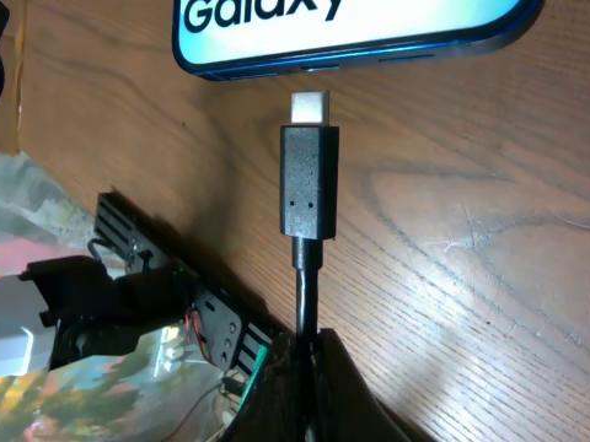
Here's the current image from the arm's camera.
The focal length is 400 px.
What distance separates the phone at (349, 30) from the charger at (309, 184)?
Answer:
~3.2 cm
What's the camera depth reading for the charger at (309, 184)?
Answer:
~8.8 cm
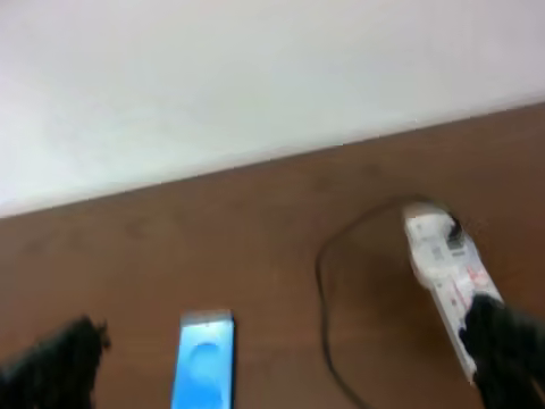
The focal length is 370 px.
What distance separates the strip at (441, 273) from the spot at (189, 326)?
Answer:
~31.1 cm
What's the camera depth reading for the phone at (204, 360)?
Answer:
~43.9 cm
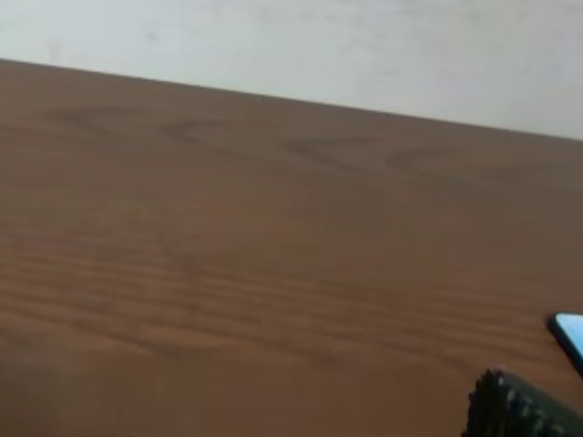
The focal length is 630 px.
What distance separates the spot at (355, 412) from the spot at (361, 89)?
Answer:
~39.7 cm
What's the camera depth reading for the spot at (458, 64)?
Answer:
~65.8 cm
